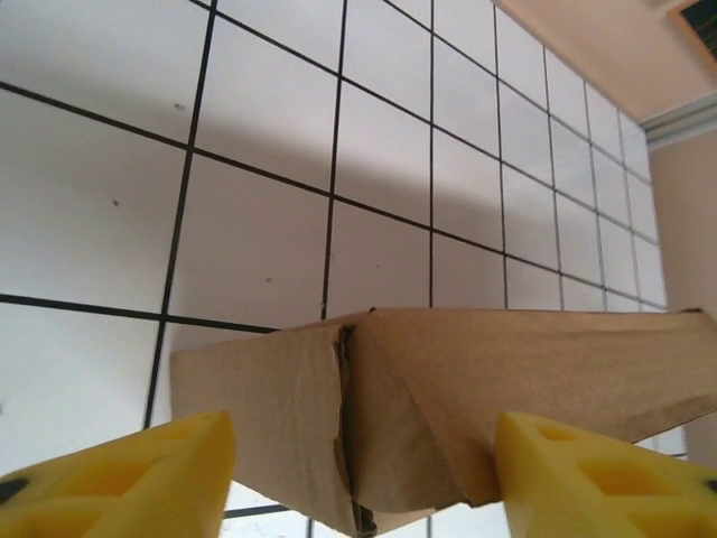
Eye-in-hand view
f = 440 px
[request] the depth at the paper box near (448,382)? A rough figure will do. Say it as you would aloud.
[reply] eleven centimetres
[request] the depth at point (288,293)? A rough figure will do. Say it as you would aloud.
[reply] twenty-eight centimetres
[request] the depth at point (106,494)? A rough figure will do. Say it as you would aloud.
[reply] seven centimetres
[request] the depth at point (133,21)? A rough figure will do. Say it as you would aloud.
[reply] twenty-five centimetres
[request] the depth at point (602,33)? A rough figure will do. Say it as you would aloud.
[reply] fifty-eight centimetres
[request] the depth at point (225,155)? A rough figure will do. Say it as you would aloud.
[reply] twenty-seven centimetres
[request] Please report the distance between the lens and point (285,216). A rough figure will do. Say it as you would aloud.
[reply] twenty-nine centimetres
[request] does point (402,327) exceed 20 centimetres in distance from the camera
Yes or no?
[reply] no
